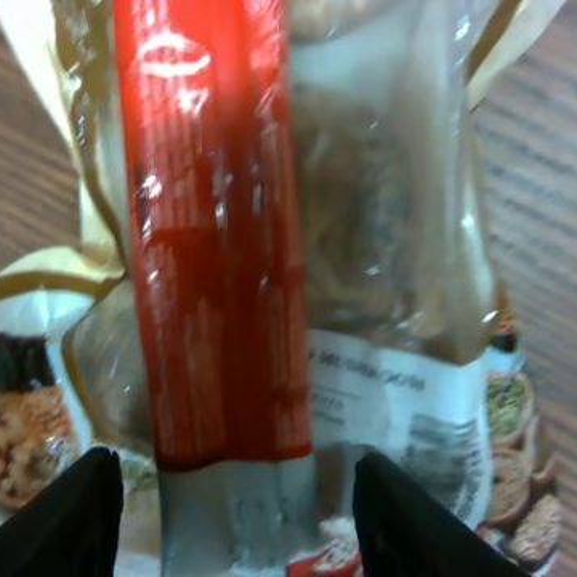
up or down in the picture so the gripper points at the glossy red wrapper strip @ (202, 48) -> Up
